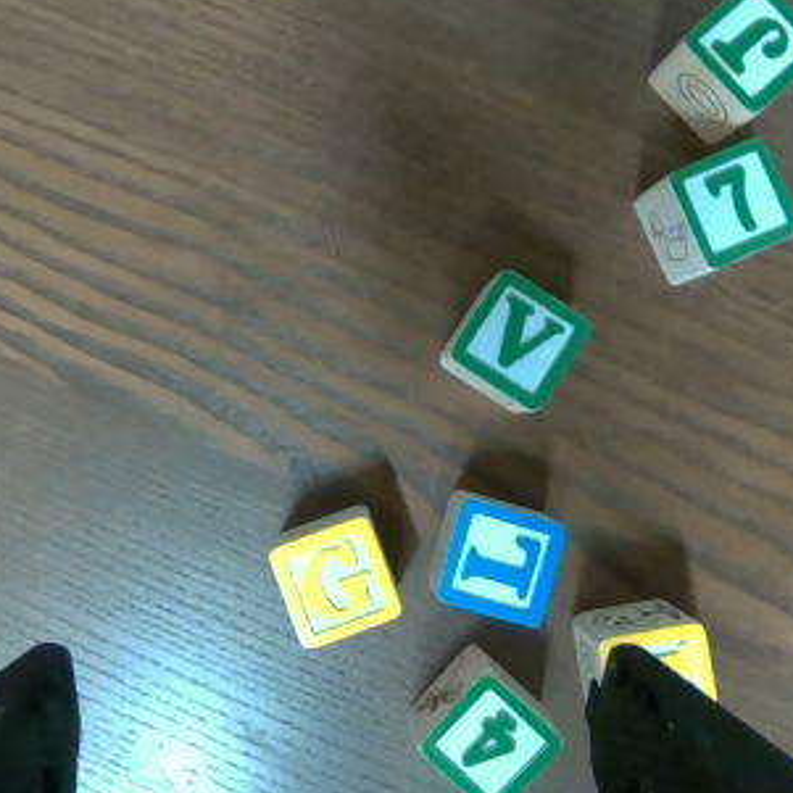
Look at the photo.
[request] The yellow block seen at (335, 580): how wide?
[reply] 29mm
